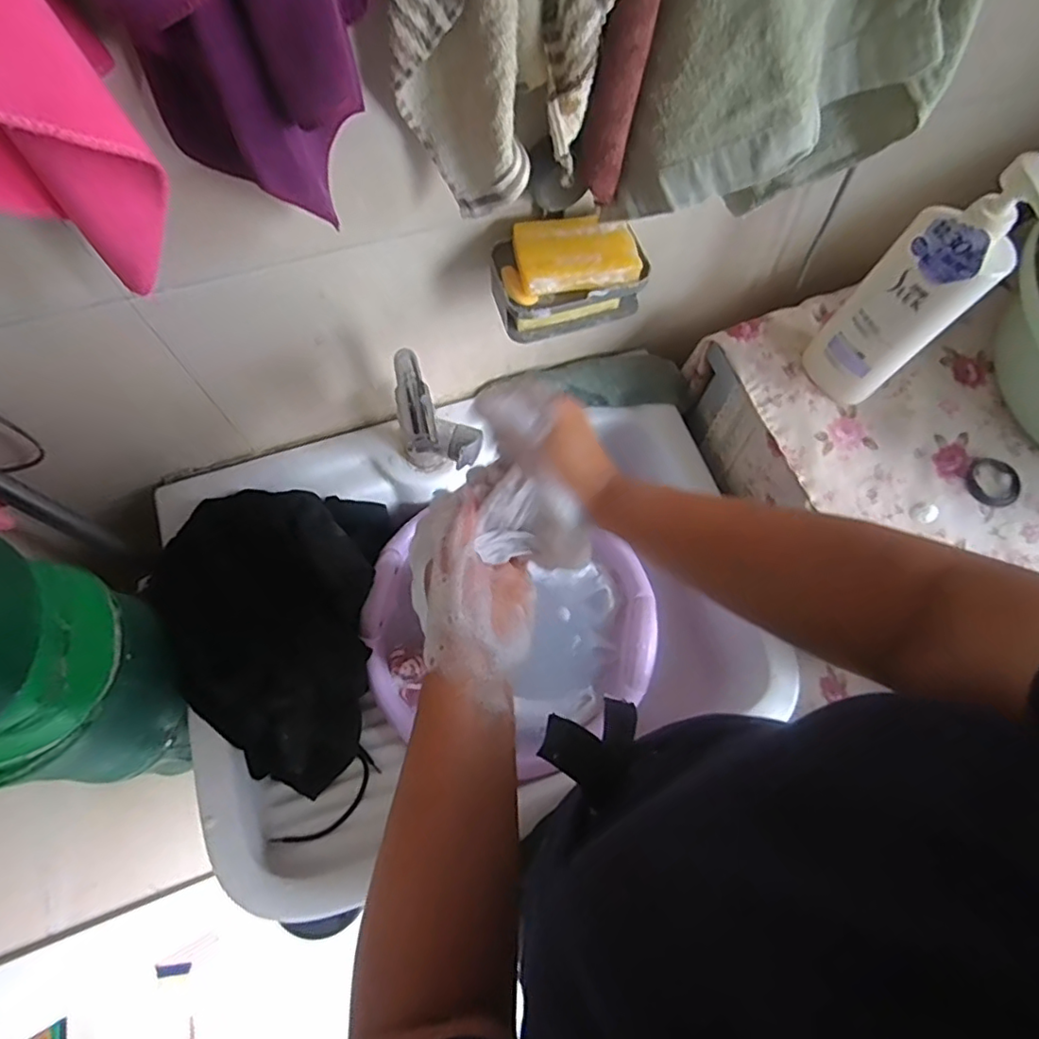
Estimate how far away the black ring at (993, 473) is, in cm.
65.4
